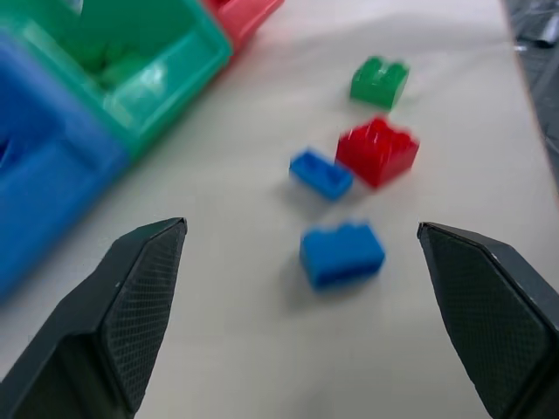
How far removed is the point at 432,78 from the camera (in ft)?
0.901

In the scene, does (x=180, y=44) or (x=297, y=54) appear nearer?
(x=180, y=44)

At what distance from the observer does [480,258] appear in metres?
0.073

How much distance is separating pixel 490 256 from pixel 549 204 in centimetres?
15.6

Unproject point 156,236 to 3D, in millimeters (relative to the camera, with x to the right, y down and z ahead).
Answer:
(-28, 6, 79)

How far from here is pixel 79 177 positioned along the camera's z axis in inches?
6.13

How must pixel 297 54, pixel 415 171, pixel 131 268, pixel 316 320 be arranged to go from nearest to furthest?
1. pixel 131 268
2. pixel 316 320
3. pixel 415 171
4. pixel 297 54

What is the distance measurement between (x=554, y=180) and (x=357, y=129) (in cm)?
11.9

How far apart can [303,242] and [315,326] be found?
0.037 meters

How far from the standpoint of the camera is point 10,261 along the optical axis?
0.425 ft

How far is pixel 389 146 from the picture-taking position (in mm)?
193

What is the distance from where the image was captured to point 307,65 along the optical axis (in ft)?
0.975

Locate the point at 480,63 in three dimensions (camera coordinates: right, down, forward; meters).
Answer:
(0.171, -0.126, 0.289)

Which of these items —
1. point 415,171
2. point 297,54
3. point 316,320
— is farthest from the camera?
point 297,54

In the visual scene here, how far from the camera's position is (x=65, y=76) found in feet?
0.539

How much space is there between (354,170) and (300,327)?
101mm

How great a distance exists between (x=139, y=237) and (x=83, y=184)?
0.099 metres

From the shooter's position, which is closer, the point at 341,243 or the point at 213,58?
the point at 341,243

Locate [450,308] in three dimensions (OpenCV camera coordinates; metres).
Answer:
(0.042, 0.024, 0.085)

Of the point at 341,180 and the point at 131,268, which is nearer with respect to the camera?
the point at 131,268

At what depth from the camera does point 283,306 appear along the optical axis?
0.150 metres

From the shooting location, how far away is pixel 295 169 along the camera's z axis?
7.77 inches

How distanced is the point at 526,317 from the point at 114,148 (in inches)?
6.83
